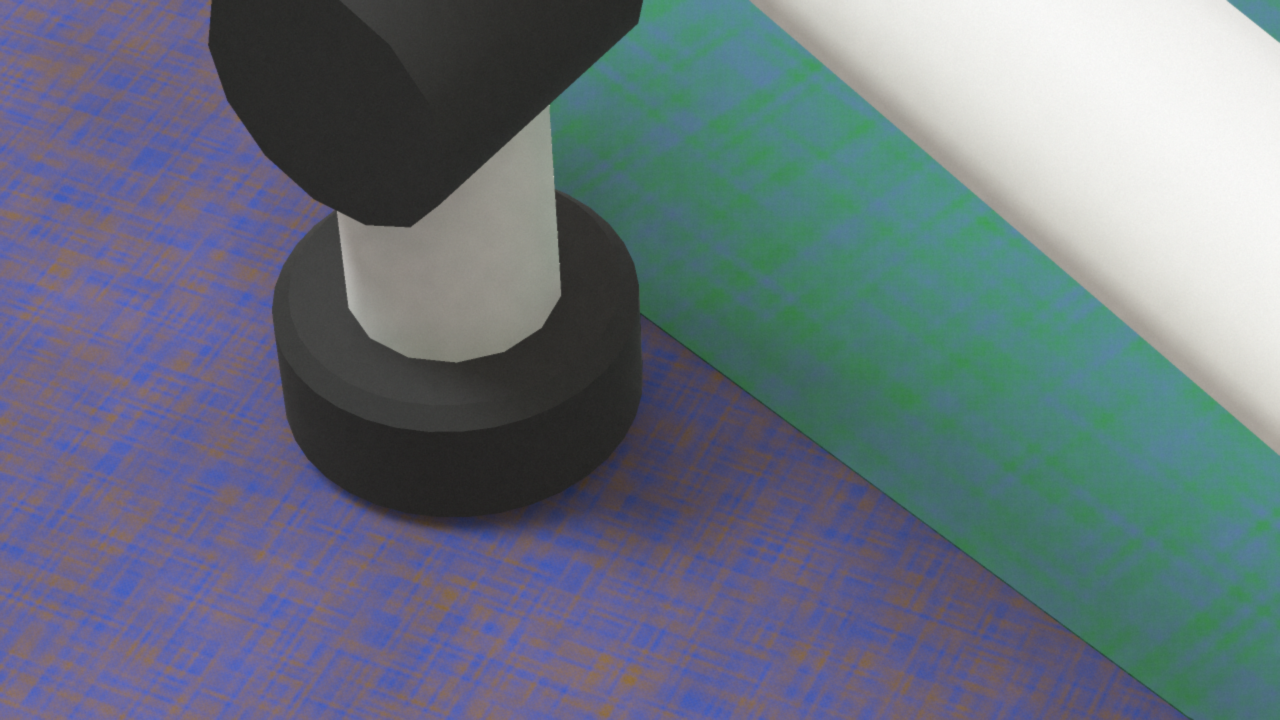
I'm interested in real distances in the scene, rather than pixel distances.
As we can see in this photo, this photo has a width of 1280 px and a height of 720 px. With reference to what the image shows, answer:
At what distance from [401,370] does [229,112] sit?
0.136 metres

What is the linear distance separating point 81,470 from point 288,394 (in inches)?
2.01

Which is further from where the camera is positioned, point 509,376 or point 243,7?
point 509,376

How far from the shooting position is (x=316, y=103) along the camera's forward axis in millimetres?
742

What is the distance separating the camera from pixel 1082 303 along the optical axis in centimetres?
85.2

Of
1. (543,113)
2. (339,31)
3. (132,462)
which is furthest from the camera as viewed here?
(132,462)

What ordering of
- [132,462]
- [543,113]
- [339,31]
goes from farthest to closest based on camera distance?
[132,462], [543,113], [339,31]

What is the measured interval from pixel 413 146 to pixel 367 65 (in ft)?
0.062

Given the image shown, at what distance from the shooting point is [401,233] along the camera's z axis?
2.532 feet

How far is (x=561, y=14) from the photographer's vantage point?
0.743 m

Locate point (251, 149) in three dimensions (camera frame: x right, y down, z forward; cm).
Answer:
(-9.3, -5.0, 89.8)

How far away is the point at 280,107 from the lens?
75.1cm

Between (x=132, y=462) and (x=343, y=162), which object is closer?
(x=343, y=162)

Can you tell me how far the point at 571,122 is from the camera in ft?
2.953

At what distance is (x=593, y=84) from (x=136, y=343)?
134 millimetres

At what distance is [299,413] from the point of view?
31.98 inches

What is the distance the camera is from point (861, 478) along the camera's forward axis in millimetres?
818

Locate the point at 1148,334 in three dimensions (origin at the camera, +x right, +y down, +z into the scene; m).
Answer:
(0.075, -0.004, 0.550)

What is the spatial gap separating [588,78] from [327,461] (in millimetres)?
145

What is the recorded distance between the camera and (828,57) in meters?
0.576

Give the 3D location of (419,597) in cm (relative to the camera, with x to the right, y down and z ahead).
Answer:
(-4.7, 5.1, 79.8)

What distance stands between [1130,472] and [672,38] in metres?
0.177
